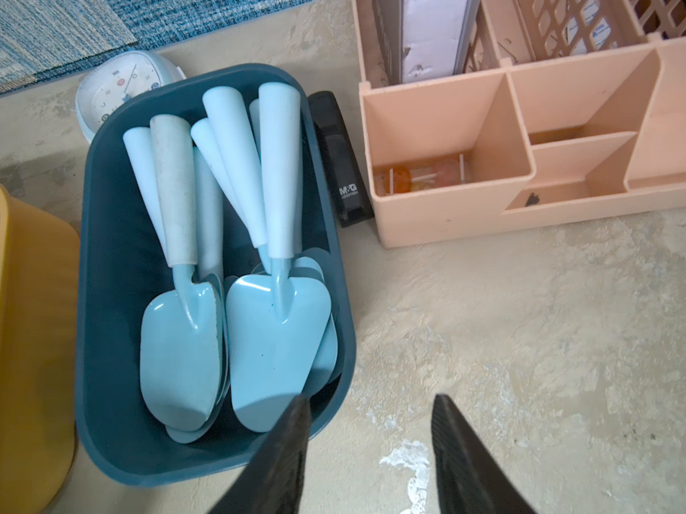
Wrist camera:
Reading the photo right to left like a line of Arabic text, do you come to the dark blue bin at (124, 272) before or after the photo's centre?
A. after
B. before
-> A. after
Poking the peach desk organizer at (562, 108) so it moves away from the image's vertical centre line: right or left side?
A. left
B. right
-> A. left
